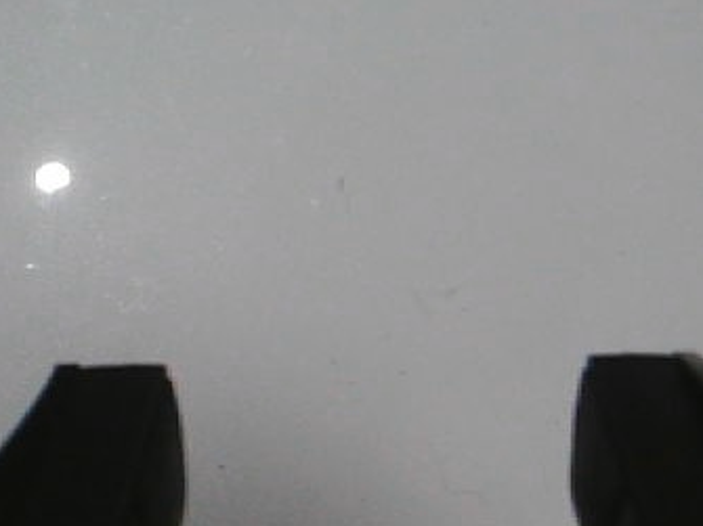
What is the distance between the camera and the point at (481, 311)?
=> 15.3 in.
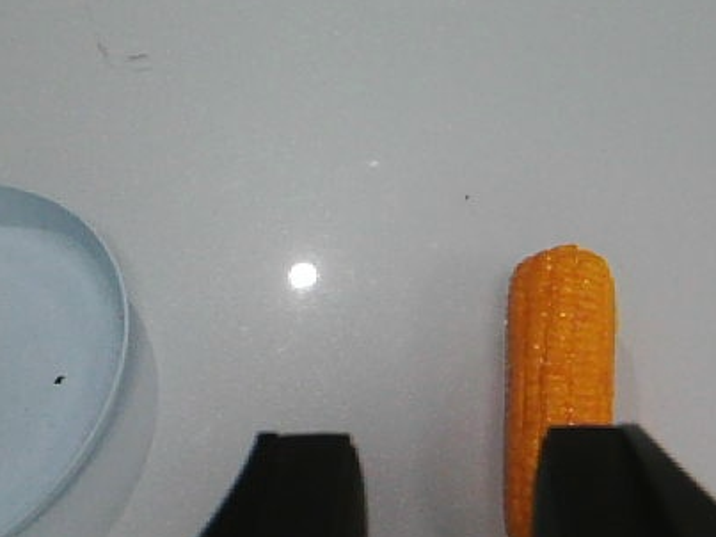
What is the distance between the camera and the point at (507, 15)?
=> 18.5 in.
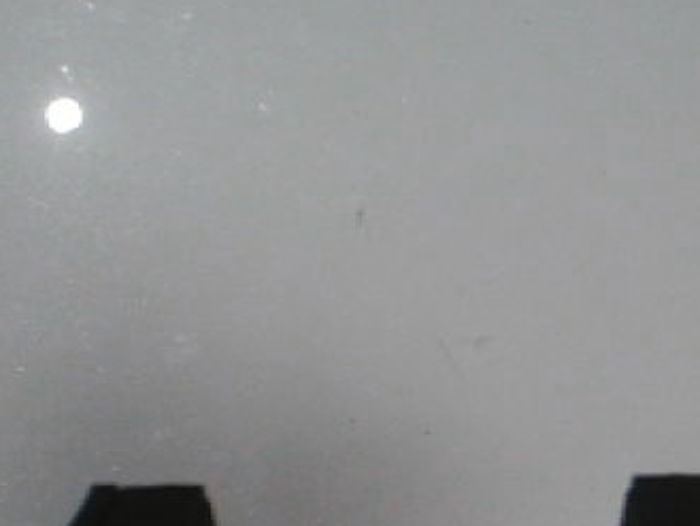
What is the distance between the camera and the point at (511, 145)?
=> 15.1 in.
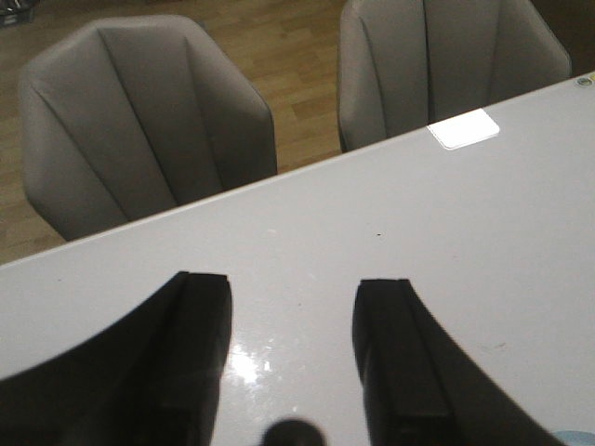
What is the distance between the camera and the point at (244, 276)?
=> 26.6 in.
